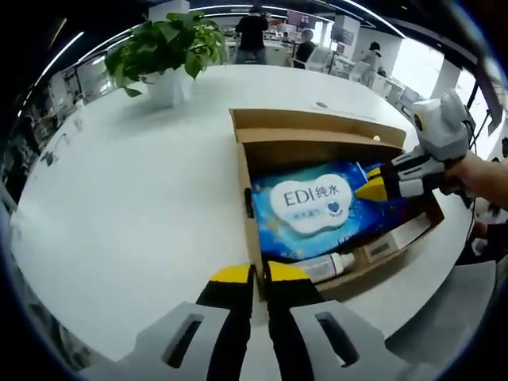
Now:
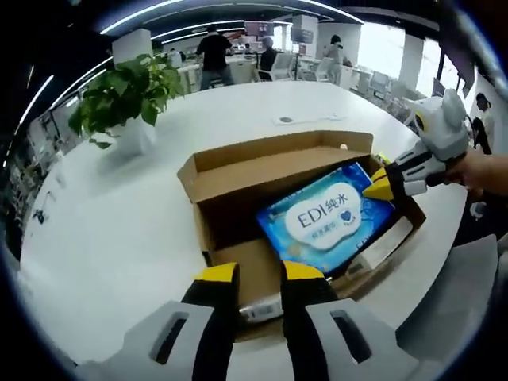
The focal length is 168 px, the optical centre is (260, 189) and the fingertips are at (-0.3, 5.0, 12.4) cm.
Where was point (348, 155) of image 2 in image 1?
[381, 143]
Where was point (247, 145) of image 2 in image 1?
[288, 114]
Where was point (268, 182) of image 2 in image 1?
[309, 141]
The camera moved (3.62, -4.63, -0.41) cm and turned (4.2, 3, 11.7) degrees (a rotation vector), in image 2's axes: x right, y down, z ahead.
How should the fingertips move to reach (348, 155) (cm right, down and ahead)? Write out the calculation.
Same point in image 1: (381, 143)
Lens distortion: too large to triangulate
Depth ≈ 25.6 cm
Right of the camera ≈ 15.0 cm
Down from the camera ≈ -5.9 cm
Offset = (right, down, depth) − fingertips = (15.0, -5.9, 25.6) − (-0.3, 5.0, 12.4) = (15.3, -10.9, 13.2) cm
Would the fingertips close on that exact spot? no
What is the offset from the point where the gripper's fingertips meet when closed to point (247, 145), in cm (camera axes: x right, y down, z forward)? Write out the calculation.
Same point in image 1: (288, 114)
Lens distortion: too large to triangulate
Depth ≈ 33.1 cm
Right of the camera = (x − centre x) × depth / focal length = (247 − 260) × 33.1 / 168 = -2.6 cm
Down from the camera = (y − centre y) × depth / focal length = (145 − 189) × 33.1 / 168 = -8.7 cm
Offset = (right, down, depth) − fingertips = (-2.6, -8.7, 33.1) − (-0.3, 5.0, 12.4) = (-2.3, -13.7, 20.7) cm
Would the fingertips close on that exact spot? no
